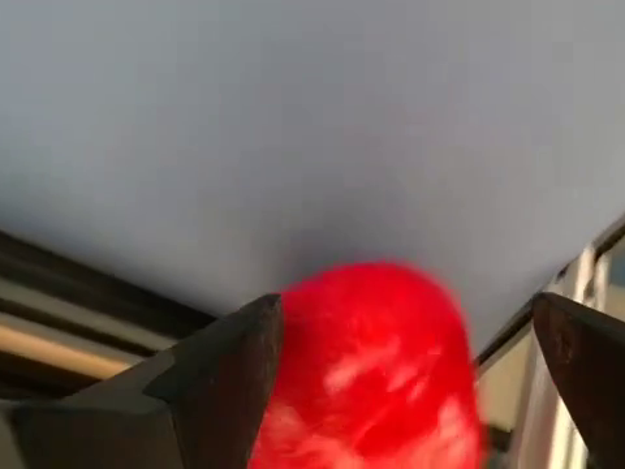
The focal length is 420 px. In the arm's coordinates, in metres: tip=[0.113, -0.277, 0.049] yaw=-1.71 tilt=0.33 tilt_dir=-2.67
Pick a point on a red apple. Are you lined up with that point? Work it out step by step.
Red apple: pixel (371, 365)
Where the gripper would land: (366, 203)
Offset right in the image: about -0.009 m
Offset up in the image: about -0.022 m
Image right, in the arm's axes = (cos(yaw), sin(yaw)) = (cos(-1.71), sin(-1.71)) = (-0.139, -0.990)
Image up, in the arm's axes = (-sin(yaw), cos(yaw)) = (0.990, -0.139)
Move = offset right * image right + offset up * image up = -0.009 * (-0.139, -0.990) + (-0.022) * (0.990, -0.139) = (-0.021, 0.012) m
Target = tip + move = (0.113, -0.277) + (-0.021, 0.012) = (0.092, -0.265) m
Distance to move = sqrt((-0.021)^2 + 0.012^2) = 0.024 m
Lined up (within 0.02 m)? 0.024 >= 0.02, so no
